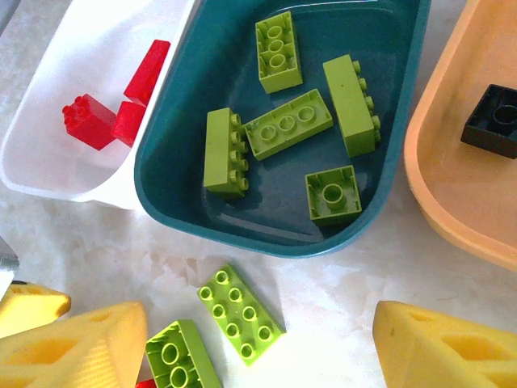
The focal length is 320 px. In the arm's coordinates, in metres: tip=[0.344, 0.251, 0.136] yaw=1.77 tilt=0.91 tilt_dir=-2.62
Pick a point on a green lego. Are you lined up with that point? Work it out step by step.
Green lego: at (359, 125)
Going straight down, the gripper lands at: (332, 323)
Gap right in the image ~ 0.034 m
Gap up in the image ~ 0.116 m
Image right, in the arm's axes = (cos(yaw), sin(yaw)) = (cos(1.77), sin(1.77)) = (-0.198, 0.980)
Image up, in the arm's axes = (-sin(yaw), cos(yaw)) = (-0.980, -0.198)
Move = gap right * image right + gap up * image up = 0.034 * (-0.198, 0.980) + 0.116 * (-0.980, -0.198) = (-0.120, 0.010) m
Goal = tip + move = (0.344, 0.251) + (-0.120, 0.010) = (0.224, 0.261) m
Length of the move = sqrt((-0.120)**2 + 0.010**2) = 0.120 m
Lined up (within 0.02 m)? 0.120 >= 0.02, so no
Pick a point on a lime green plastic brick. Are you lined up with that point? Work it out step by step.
Lime green plastic brick: at (302, 117)
Going straight down, the gripper lands at: (332, 323)
Gap right in the image ~ -0.007 m
Gap up in the image ~ 0.147 m
Image right, in the arm's axes = (cos(yaw), sin(yaw)) = (cos(1.77), sin(1.77)) = (-0.198, 0.980)
Image up, in the arm's axes = (-sin(yaw), cos(yaw)) = (-0.980, -0.198)
Move = gap right * image right + gap up * image up = -0.007 * (-0.198, 0.980) + 0.147 * (-0.980, -0.198) = (-0.143, -0.036) m
Goal = tip + move = (0.344, 0.251) + (-0.143, -0.036) = (0.201, 0.215) m
Length of the move = sqrt((-0.143)**2 + (-0.036)**2) = 0.147 m
Lined up (within 0.02 m)? 0.147 >= 0.02, so no
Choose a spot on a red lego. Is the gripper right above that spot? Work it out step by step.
Red lego: at (89, 120)
Going straight down, the gripper lands at: (332, 323)
Gap right in the image ~ -0.201 m
Gap up in the image ~ 0.177 m
Image right, in the arm's axes = (cos(yaw), sin(yaw)) = (cos(1.77), sin(1.77)) = (-0.198, 0.980)
Image up, in the arm's axes = (-sin(yaw), cos(yaw)) = (-0.980, -0.198)
Move = gap right * image right + gap up * image up = -0.201 * (-0.198, 0.980) + 0.177 * (-0.980, -0.198) = (-0.134, -0.232) m
Goal = tip + move = (0.344, 0.251) + (-0.134, -0.232) = (0.210, 0.019) m
Length of the move = sqrt((-0.134)**2 + (-0.232)**2) = 0.268 m
Lined up (within 0.02 m)? 0.268 >= 0.02, so no
